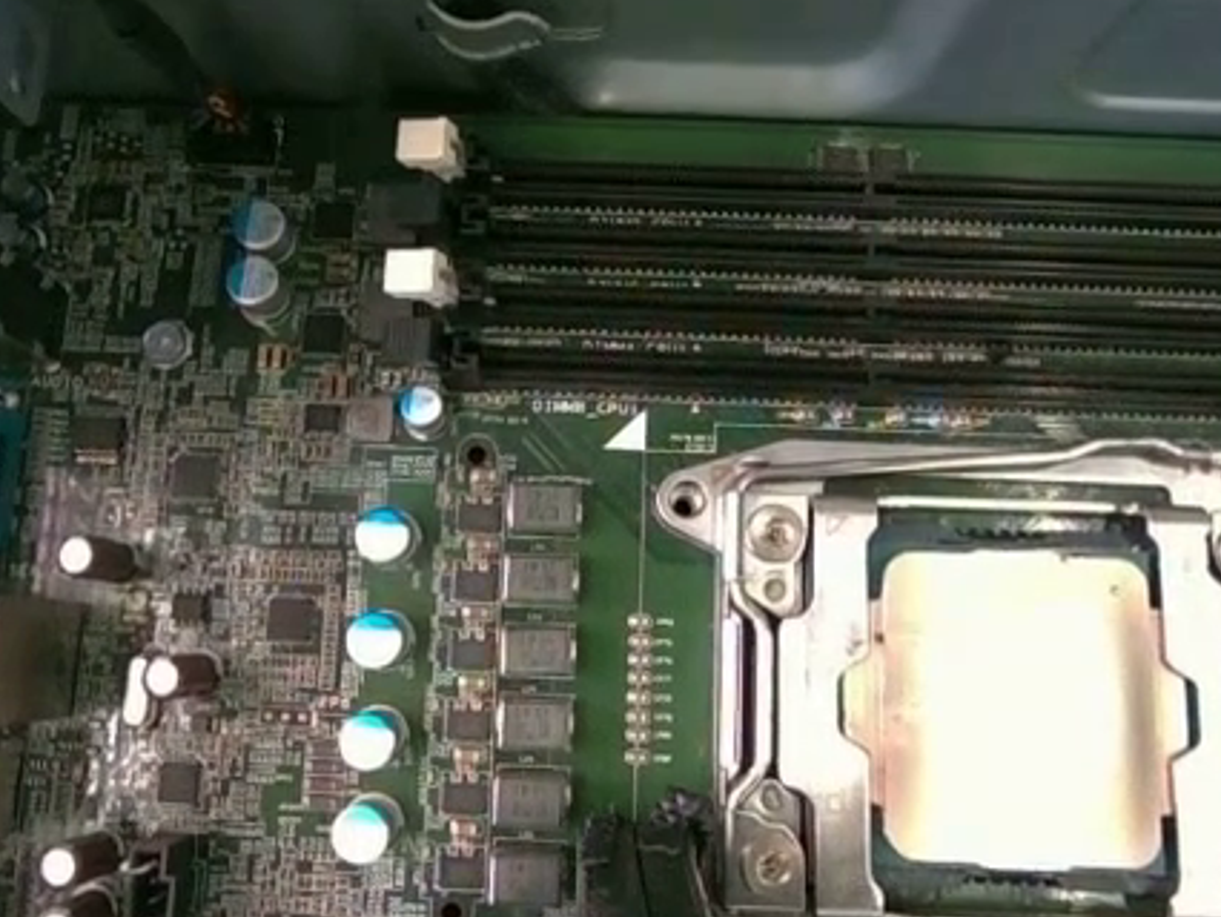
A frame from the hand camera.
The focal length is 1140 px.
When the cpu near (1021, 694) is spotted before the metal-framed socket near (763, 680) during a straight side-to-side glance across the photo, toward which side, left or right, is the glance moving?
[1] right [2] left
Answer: 2
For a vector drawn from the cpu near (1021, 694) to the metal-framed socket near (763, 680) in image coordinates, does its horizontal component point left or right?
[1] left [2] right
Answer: 1
